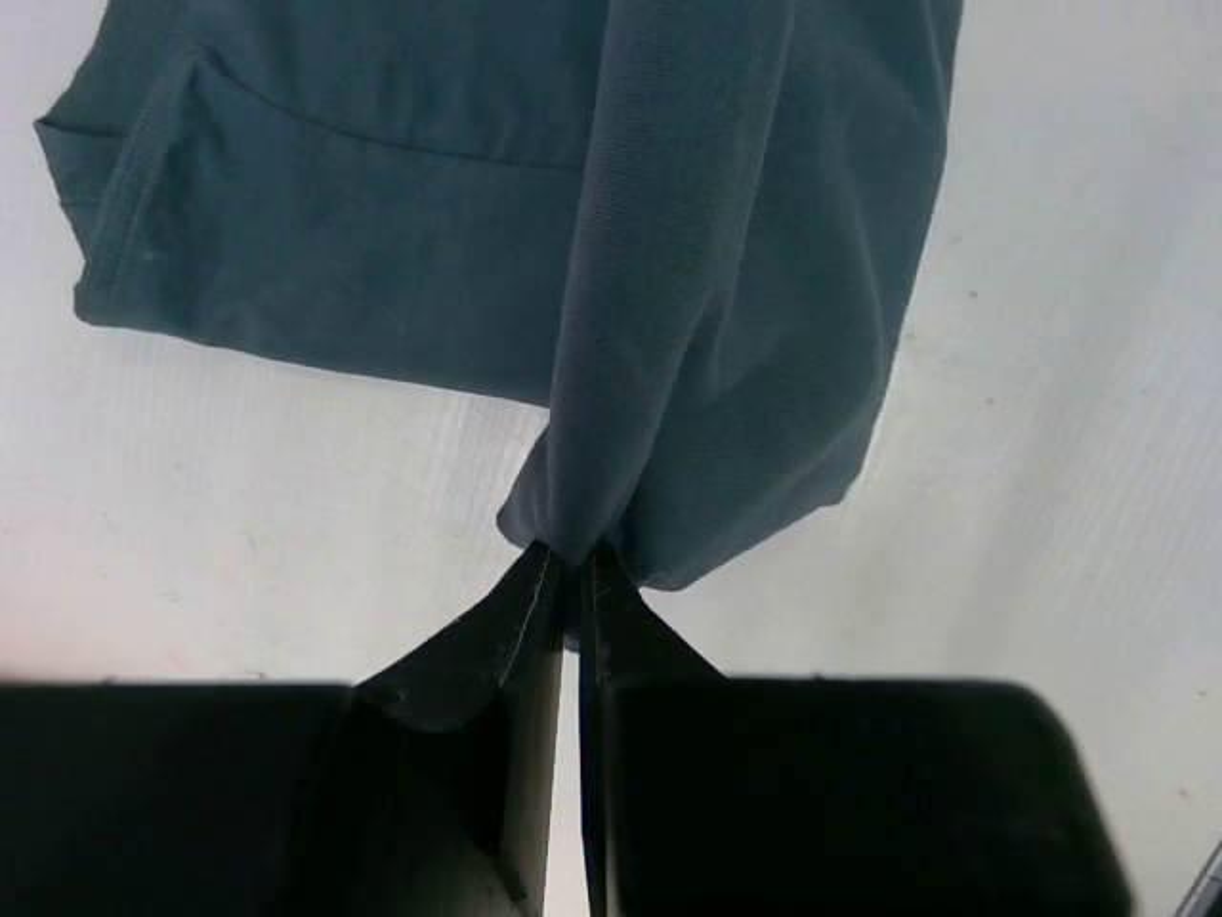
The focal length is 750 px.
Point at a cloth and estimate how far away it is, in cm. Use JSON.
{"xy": [638, 218], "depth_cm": 13.7}
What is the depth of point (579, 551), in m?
0.144
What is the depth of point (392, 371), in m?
0.271
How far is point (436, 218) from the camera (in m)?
0.257
